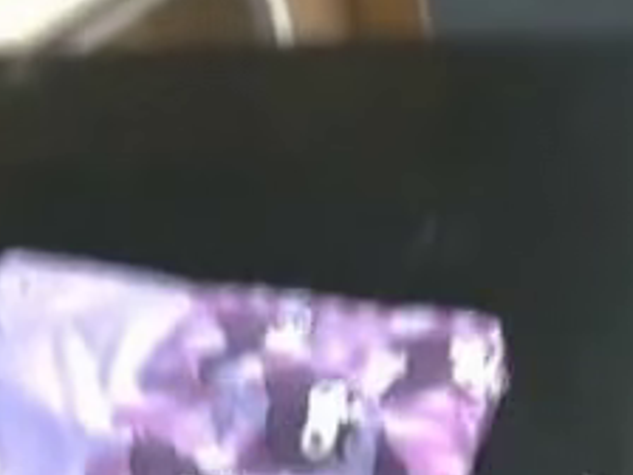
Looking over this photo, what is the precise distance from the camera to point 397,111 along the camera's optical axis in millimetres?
432

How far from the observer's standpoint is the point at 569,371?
294 mm

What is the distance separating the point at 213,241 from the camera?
0.397 m

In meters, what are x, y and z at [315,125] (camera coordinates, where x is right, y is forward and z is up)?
(0.000, 0.442, 0.052)

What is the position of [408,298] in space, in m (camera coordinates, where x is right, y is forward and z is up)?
(0.034, 0.340, -0.022)

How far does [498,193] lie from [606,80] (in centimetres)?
8.4

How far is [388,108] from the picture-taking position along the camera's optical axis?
43.5 centimetres

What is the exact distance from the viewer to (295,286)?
1.183 feet

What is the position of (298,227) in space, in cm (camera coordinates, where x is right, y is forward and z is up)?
(-0.7, 38.8, 0.4)

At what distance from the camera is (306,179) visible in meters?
0.412

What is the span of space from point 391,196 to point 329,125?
68 millimetres

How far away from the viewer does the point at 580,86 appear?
16.10 inches

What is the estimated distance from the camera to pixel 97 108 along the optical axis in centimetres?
51.0

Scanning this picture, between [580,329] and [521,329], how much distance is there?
0.78 inches

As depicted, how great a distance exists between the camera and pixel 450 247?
35.4cm
